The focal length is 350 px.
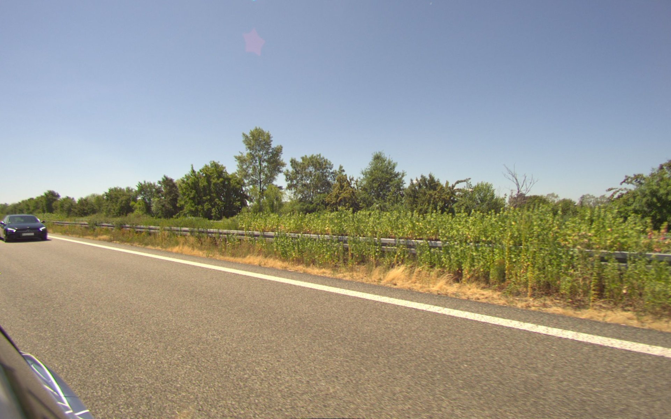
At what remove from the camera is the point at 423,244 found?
7954 mm

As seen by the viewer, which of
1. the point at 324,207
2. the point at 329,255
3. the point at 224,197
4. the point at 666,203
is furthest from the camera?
the point at 224,197

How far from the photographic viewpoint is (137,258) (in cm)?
1150

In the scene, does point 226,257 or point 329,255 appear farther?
point 226,257

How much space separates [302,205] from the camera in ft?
138

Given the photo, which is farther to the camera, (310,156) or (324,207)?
(310,156)

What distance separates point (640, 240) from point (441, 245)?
3311 millimetres

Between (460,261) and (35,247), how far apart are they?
18.6m

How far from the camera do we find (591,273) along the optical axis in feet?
19.0

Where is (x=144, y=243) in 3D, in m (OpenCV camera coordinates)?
(-8.67, 1.60, 16.27)

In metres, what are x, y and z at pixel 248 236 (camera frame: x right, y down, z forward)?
(-2.95, 0.97, 12.51)

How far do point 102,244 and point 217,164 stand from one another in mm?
42164

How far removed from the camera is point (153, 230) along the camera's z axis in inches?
649

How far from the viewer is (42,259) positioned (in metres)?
11.5

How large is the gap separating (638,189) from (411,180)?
1618 centimetres

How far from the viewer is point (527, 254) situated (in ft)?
21.4

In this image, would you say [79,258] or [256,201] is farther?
[256,201]

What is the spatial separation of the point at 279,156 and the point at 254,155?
14.0 ft

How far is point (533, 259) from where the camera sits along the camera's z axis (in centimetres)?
635

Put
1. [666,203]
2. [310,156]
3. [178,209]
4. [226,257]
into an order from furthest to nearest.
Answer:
[178,209]
[310,156]
[666,203]
[226,257]

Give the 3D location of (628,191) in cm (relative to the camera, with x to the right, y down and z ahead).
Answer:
(2023, -113, 2363)

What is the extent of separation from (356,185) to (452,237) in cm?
3229

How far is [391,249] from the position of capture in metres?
8.37
